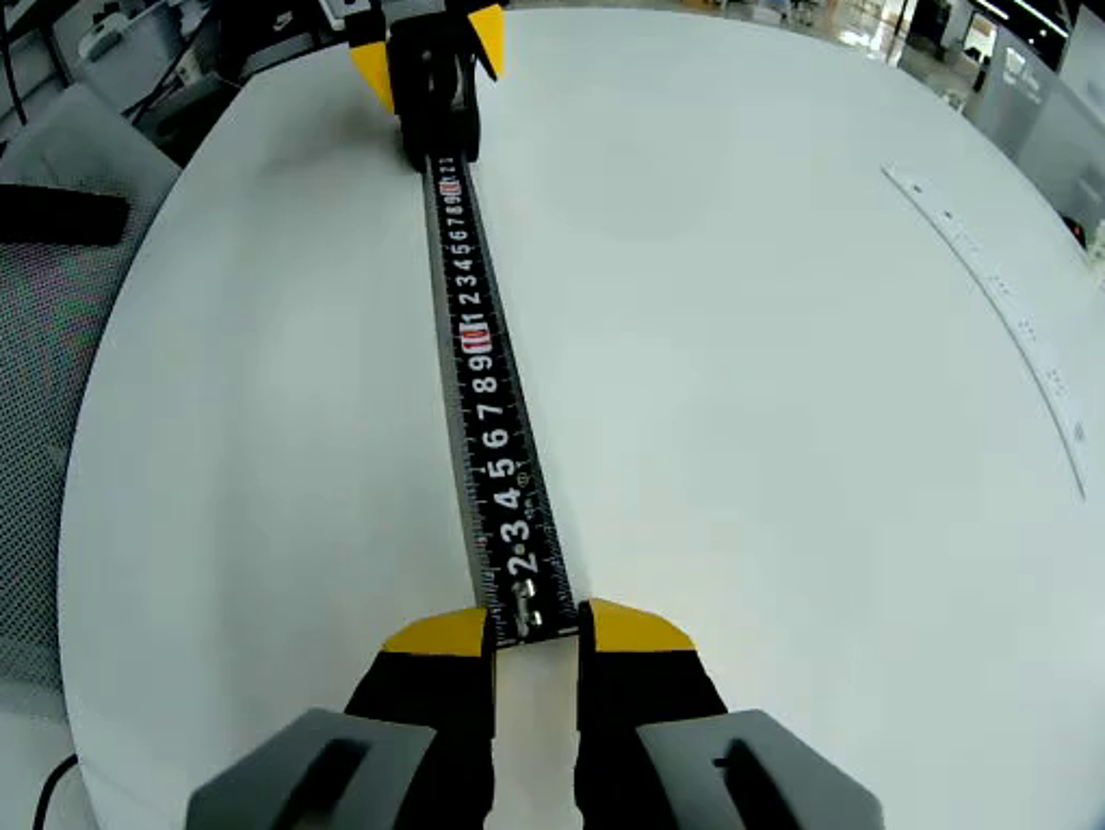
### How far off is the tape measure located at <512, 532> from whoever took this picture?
4.9 inches

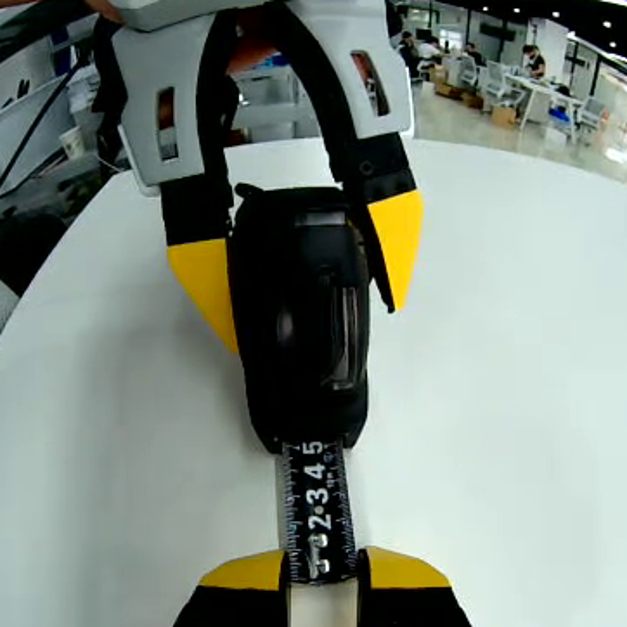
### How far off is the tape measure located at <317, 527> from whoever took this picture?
4.7 inches

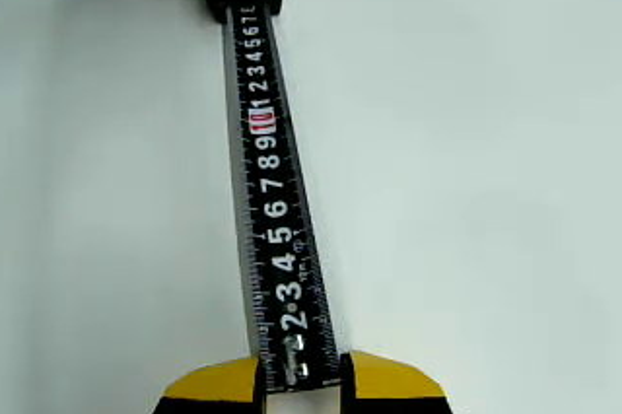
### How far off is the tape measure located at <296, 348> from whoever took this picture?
4.5 inches

